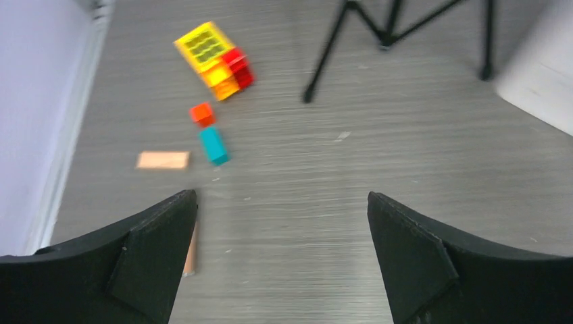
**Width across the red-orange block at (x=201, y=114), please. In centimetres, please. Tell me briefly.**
Width-wise, the red-orange block at (x=201, y=114) comes in at 3.2 centimetres.

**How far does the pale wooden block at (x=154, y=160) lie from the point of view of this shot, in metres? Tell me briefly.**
The pale wooden block at (x=154, y=160) is at a depth of 0.426 metres.

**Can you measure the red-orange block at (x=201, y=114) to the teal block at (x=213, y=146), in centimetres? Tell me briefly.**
From the red-orange block at (x=201, y=114) to the teal block at (x=213, y=146) it is 5.8 centimetres.

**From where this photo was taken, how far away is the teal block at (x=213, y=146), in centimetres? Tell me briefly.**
The camera is separated from the teal block at (x=213, y=146) by 41.0 centimetres.

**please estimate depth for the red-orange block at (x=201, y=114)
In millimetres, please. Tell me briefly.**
The range from the camera to the red-orange block at (x=201, y=114) is 430 millimetres.

